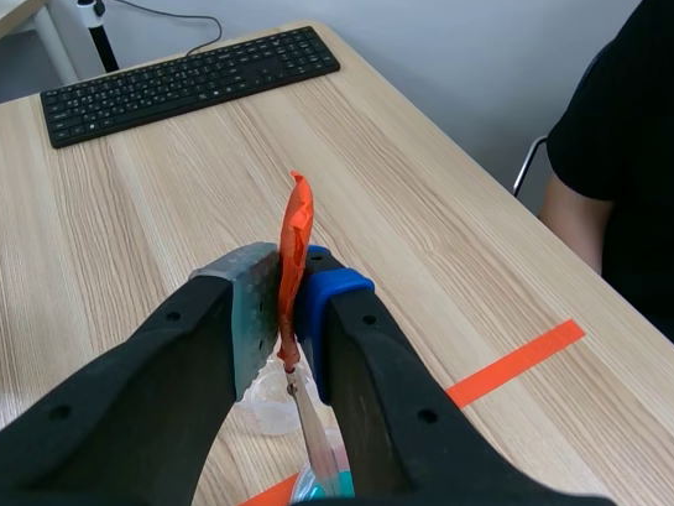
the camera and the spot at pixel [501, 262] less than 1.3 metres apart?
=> yes
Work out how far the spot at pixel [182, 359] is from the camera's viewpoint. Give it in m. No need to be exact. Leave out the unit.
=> 0.08
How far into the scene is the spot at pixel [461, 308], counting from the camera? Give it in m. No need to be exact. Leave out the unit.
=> 0.48
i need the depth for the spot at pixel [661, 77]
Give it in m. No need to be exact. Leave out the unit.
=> 0.45
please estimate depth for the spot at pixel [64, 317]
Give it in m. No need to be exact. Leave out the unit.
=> 0.48
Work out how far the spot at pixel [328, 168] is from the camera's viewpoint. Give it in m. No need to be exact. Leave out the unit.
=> 0.61
